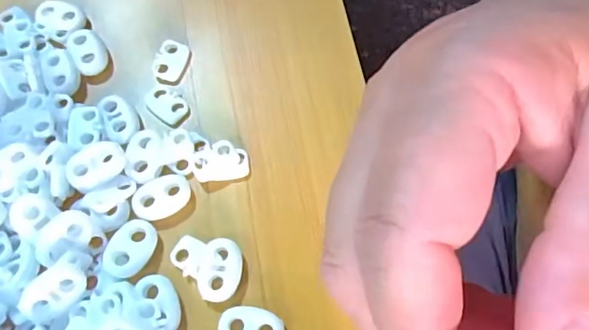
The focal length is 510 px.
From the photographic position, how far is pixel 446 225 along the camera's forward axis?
0.089m

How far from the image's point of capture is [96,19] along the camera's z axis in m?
0.229

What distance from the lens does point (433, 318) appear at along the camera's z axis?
8.7cm

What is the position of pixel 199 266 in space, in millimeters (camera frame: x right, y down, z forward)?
(-34, 37, 184)

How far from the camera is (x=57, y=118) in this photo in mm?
202

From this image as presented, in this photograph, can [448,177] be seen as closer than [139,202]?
Yes

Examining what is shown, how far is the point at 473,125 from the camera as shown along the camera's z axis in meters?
0.093

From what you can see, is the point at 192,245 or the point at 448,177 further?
the point at 192,245

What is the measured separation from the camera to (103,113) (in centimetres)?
20.5

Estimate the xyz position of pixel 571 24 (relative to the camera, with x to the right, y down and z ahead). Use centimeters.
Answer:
(5.5, -2.8, 10.1)

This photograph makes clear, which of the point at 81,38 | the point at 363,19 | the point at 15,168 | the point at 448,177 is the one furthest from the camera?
the point at 363,19

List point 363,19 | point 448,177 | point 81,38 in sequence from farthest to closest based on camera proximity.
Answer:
point 363,19 → point 81,38 → point 448,177

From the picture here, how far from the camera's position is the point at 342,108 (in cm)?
21.0

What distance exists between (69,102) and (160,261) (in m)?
0.076

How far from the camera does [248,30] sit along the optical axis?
228 millimetres

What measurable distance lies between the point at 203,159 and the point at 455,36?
121 mm

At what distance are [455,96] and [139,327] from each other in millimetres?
129

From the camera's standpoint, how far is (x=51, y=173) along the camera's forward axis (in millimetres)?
190

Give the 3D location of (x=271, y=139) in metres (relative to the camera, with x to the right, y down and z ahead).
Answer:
(-0.009, -0.010, 0.207)

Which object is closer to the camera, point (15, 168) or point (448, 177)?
point (448, 177)
